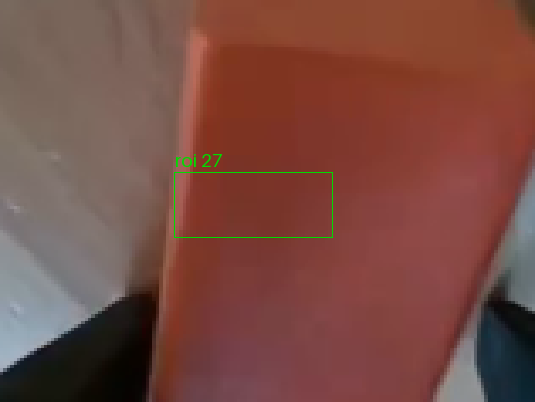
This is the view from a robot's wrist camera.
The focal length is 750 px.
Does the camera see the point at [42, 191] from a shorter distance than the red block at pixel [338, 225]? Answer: Nope
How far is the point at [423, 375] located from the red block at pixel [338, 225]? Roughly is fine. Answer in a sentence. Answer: The distance separating the point at [423, 375] and the red block at pixel [338, 225] is roughly 0.02 m.
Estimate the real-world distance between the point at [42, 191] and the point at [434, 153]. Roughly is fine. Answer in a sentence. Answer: The straight-line distance between the point at [42, 191] and the point at [434, 153] is 0.05 m.
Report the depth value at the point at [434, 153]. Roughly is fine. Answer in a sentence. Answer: In this image, the depth of the point at [434, 153] is roughly 0.07 m.
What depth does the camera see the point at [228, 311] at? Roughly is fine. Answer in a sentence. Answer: From the look of it, the point at [228, 311] is 0.08 m from the camera.
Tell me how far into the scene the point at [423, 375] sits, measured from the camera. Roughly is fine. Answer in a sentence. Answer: The image puts the point at [423, 375] at a depth of 0.08 m.
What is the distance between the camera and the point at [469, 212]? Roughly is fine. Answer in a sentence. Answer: Seen from the camera, the point at [469, 212] lies at a depth of 0.07 m.
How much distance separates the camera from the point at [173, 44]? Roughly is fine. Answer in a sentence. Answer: The point at [173, 44] is at a depth of 0.09 m.
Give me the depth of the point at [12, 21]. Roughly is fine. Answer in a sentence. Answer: From the viewpoint of this photo, the point at [12, 21] is 0.08 m away.
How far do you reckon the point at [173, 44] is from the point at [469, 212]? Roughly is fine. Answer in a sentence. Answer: The vector from the point at [173, 44] to the point at [469, 212] has a length of 0.04 m.
